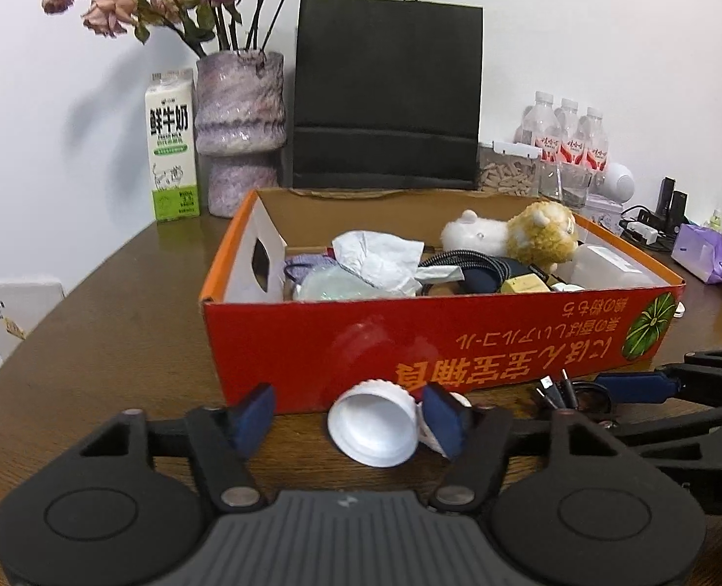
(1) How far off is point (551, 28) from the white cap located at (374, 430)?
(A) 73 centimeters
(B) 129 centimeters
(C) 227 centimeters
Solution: (A)
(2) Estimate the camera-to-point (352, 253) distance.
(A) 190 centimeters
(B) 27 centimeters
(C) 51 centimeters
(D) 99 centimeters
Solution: (B)
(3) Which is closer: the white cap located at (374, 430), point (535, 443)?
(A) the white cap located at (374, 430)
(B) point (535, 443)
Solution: (B)
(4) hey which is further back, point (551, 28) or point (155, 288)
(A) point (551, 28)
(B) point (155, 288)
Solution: (A)
